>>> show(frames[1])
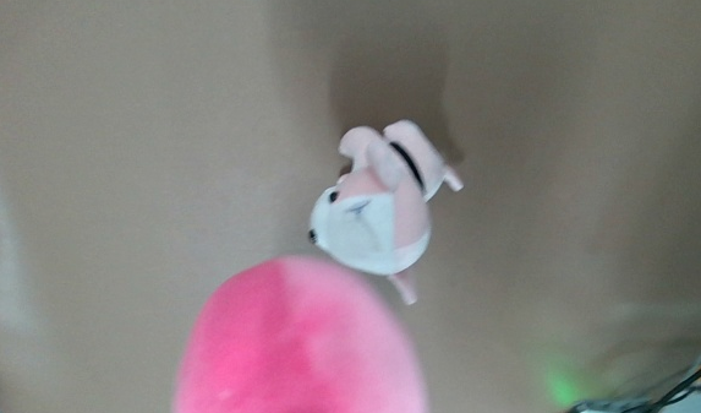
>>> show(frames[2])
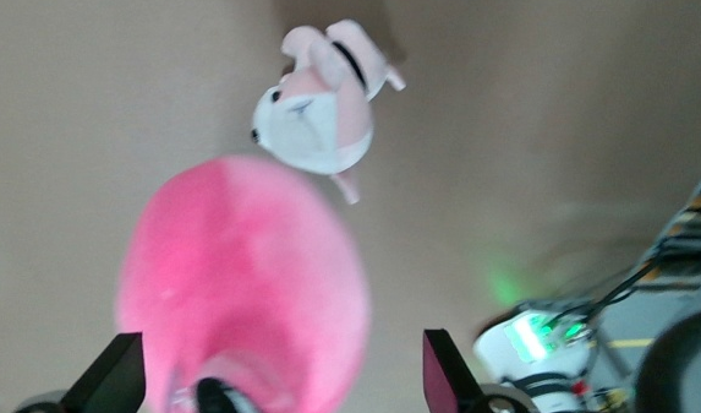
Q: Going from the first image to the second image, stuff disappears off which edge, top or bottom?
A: top
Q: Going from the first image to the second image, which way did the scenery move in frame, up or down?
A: up
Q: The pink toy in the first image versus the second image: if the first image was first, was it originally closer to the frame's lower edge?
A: yes
